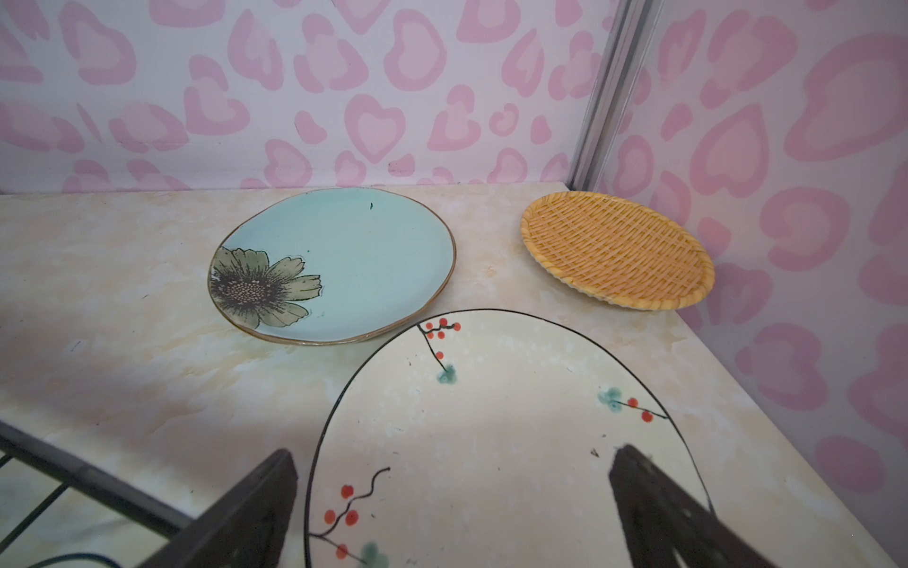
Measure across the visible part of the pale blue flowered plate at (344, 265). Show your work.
Physical size ~ 19.2 cm
Edge pixels: (207, 279), (455, 253)
Size in pixels = sqrt((455 - 207)**2 + (279 - 253)**2) = 249 px
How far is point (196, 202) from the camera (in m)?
0.35
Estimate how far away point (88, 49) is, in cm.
31.3
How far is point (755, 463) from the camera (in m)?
0.19
